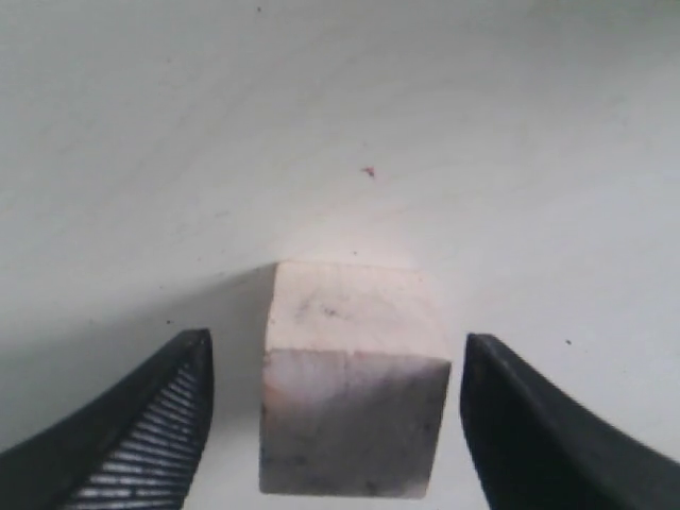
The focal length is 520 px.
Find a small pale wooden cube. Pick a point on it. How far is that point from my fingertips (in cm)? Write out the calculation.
Where the fingertips would meet: pixel (345, 370), depth ≈ 12.0 cm
Small pale wooden cube: pixel (357, 361), depth ≈ 10.5 cm
Ahead = object depth - fingertip depth = 10.5 - 12.0 = -1.5 cm
Right of the fingertips ≈ 0.2 cm
Down from the fingertips ≈ -0.6 cm
Distance = sqrt(ahead^2 + right^2 + down^2) = sqrt((-1.5)^2 + 0.2^2 + (-0.6)^2) = 1.6 cm
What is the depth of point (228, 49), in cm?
12.0
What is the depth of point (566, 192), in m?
0.14
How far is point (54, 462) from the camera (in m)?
0.07
